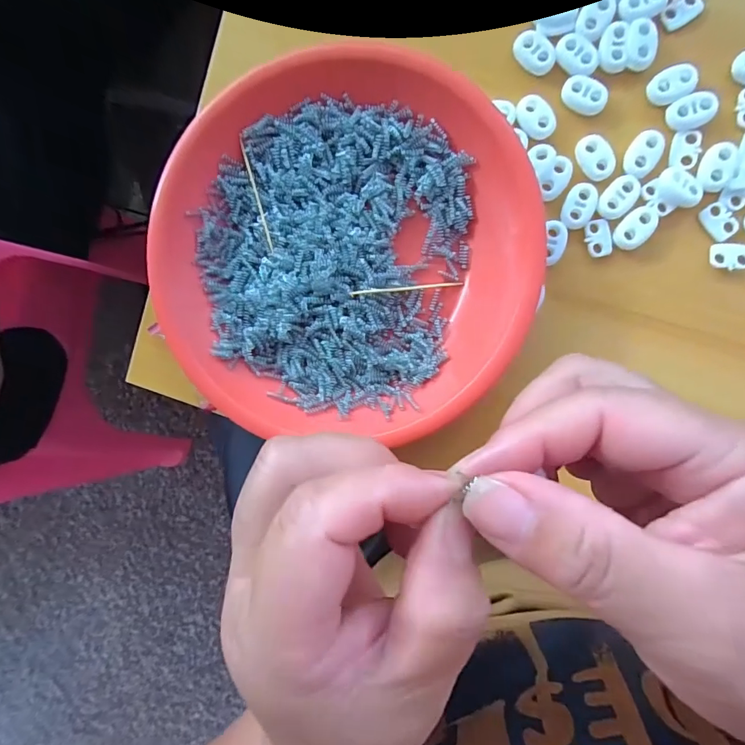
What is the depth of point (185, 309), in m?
0.22
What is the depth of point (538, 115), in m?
0.23
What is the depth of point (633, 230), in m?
0.22
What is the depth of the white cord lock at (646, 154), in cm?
22.1
